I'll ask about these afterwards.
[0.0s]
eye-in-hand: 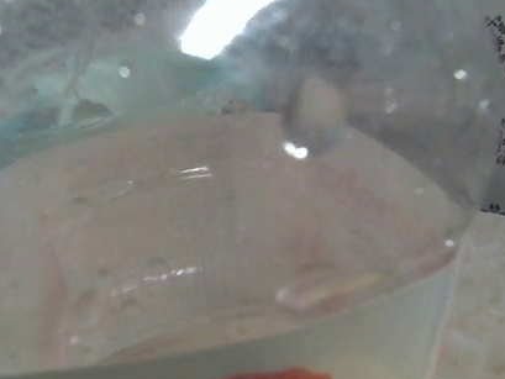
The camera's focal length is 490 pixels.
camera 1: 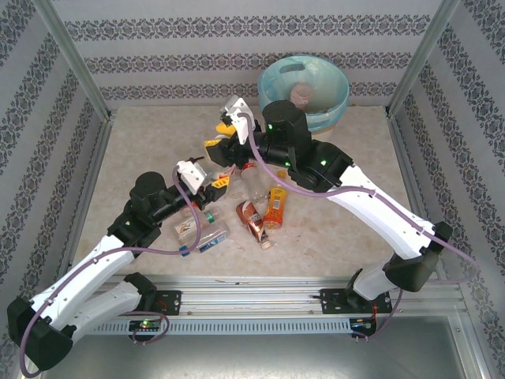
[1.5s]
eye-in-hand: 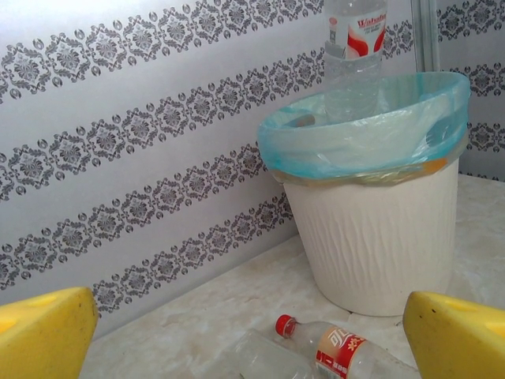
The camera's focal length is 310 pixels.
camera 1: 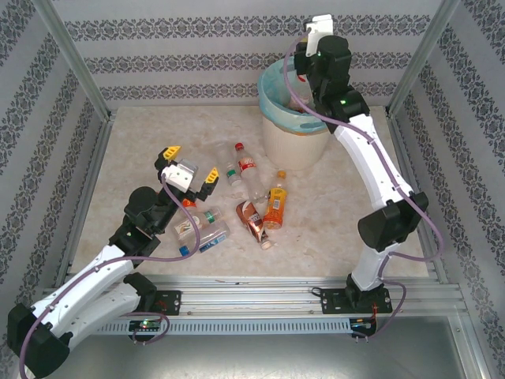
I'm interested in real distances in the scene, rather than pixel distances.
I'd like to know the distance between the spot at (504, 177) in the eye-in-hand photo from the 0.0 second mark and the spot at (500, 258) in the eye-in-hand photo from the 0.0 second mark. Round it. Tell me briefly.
My estimate is 18cm.
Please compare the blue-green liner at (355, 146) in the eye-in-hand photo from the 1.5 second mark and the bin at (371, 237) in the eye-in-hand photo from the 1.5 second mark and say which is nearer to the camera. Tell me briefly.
The blue-green liner is nearer.
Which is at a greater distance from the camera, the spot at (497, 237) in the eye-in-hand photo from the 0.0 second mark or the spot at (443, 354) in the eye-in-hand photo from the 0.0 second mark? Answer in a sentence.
I'd go with the spot at (497, 237) in the eye-in-hand photo from the 0.0 second mark.
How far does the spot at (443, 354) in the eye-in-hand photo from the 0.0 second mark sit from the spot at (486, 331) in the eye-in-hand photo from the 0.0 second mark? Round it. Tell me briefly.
Somewhere around 5cm.
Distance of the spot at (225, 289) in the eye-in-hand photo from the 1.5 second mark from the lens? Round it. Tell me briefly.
It's about 61cm away.
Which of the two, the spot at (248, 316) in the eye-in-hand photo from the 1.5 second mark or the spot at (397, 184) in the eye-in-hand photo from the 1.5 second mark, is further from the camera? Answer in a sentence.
The spot at (248, 316) in the eye-in-hand photo from the 1.5 second mark, it's more distant.
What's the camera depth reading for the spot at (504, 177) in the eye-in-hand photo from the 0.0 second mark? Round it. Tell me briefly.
About 73cm from the camera.
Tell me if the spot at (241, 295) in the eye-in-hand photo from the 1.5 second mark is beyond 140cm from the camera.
nope
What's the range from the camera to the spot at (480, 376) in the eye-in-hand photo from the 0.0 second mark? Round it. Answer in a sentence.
The camera is 45cm from the spot at (480, 376) in the eye-in-hand photo from the 0.0 second mark.
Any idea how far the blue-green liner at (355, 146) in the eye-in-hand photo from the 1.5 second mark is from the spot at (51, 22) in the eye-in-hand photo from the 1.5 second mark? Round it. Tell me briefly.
Roughly 47cm.
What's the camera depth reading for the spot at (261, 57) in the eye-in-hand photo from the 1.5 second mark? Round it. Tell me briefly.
Estimated at 61cm.
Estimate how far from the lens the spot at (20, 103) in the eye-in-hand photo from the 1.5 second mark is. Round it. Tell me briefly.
Roughly 46cm.
